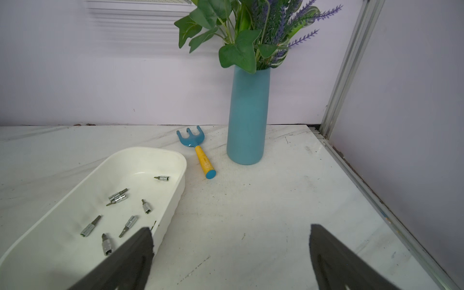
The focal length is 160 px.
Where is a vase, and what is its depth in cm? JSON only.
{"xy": [250, 86], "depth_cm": 31.3}
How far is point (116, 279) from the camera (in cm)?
6.6
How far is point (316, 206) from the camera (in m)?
0.328
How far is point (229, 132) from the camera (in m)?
0.396
